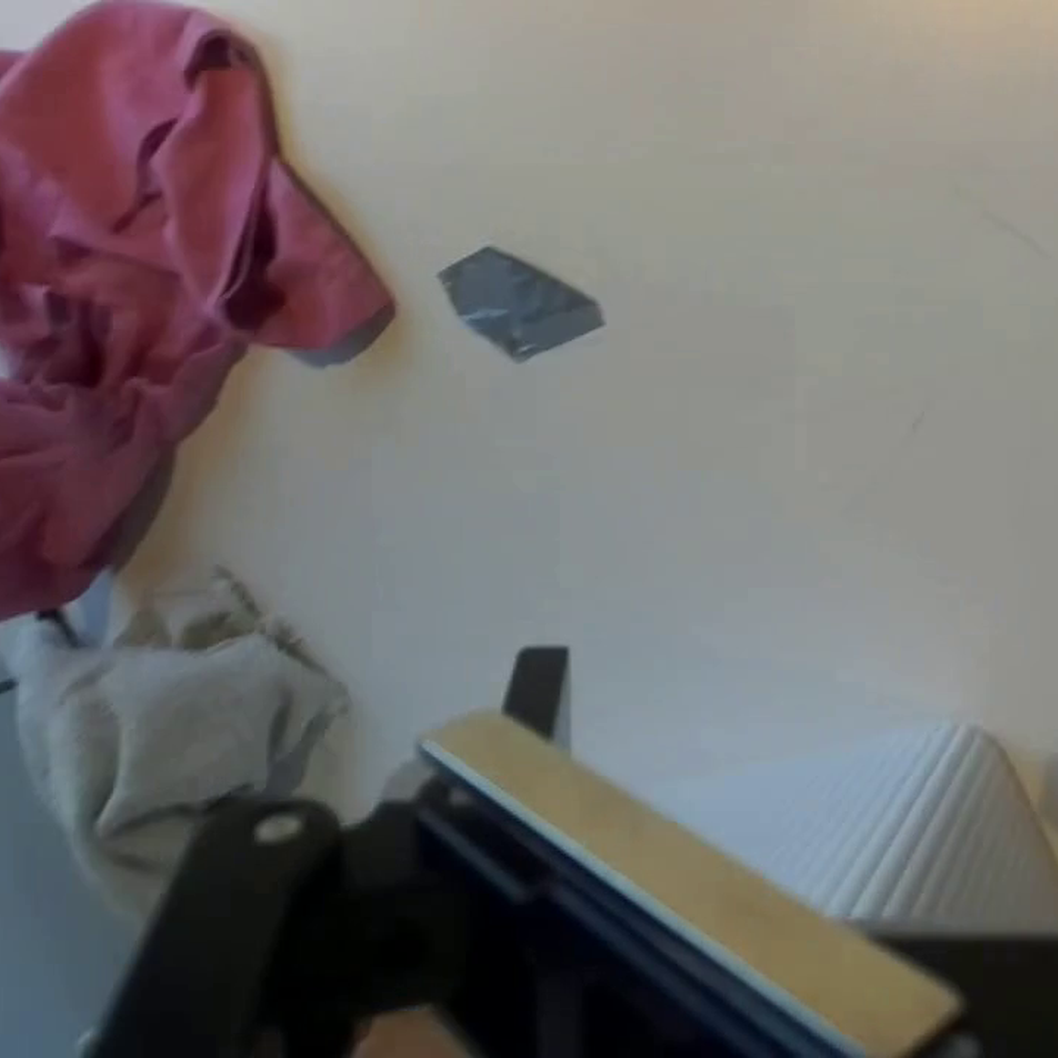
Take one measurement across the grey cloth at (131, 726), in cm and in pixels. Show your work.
Actual span ≈ 14.7 cm
Edges: (49, 807), (253, 606)
Span in pixels = √((253 - 49)² + (807 - 606)²) = 286 px
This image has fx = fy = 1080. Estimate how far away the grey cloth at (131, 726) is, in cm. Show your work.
Distance from the camera = focal length · actual span / span in pixels = 1080 · 14.7 / 286 = 55.5 cm
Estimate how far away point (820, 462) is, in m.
0.382
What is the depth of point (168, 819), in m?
0.561
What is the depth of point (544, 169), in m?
0.403
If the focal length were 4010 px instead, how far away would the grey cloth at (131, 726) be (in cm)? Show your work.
Distance from the camera = focal length · actual span / span in pixels = 4010 · 14.7 / 286 = 206.1 cm
